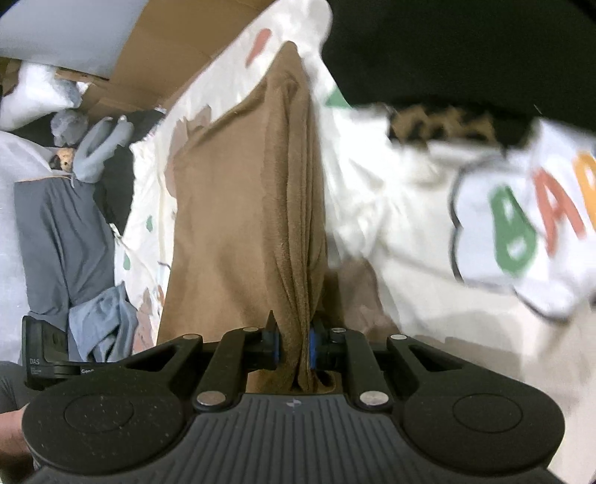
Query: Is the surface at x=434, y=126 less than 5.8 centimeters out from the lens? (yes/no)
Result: no
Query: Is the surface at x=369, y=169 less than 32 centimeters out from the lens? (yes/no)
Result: yes
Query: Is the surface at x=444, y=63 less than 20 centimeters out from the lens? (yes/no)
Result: yes
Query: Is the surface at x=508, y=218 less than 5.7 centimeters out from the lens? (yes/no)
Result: no
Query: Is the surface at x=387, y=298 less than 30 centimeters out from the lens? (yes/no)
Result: yes
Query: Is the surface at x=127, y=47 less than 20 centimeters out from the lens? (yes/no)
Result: no
